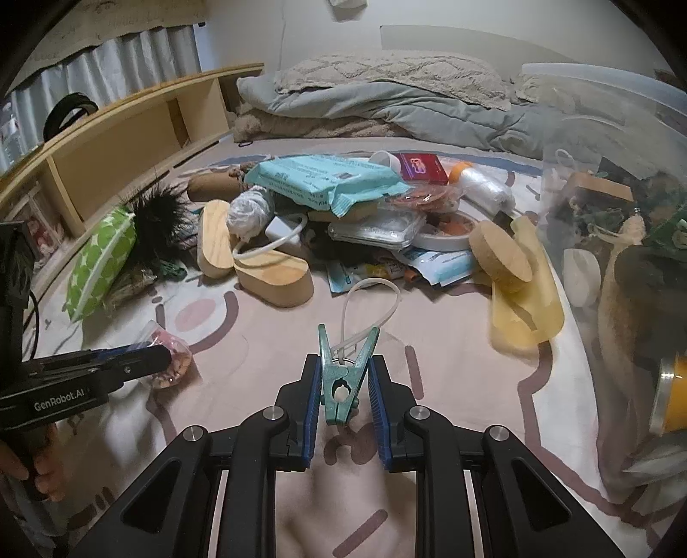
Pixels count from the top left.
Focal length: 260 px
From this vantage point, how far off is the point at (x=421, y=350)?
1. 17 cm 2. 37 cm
1

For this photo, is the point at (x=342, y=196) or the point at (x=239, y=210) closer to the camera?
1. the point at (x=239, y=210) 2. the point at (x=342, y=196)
2

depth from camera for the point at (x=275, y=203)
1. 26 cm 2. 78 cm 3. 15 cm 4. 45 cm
1

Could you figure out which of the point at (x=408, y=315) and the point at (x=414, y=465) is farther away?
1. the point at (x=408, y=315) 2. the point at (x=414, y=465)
1

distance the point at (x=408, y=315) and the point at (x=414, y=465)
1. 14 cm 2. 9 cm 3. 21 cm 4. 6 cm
1

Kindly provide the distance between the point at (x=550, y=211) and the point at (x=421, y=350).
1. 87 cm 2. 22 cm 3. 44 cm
2

